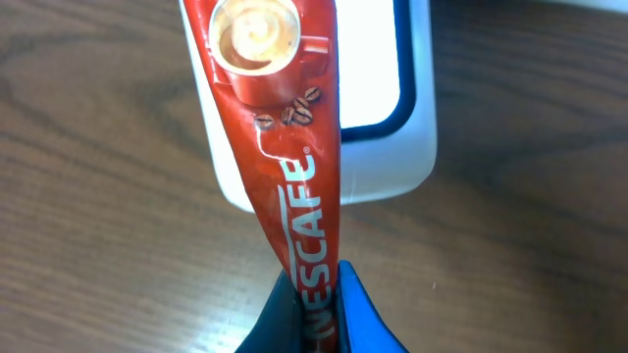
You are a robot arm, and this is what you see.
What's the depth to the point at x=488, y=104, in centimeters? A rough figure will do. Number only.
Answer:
18
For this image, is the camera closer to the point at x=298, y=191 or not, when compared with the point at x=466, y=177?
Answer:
Yes.
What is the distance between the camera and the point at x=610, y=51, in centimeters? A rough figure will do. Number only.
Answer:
18
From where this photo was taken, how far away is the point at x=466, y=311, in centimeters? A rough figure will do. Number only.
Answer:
17
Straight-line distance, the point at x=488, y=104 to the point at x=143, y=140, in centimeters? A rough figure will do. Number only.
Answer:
21
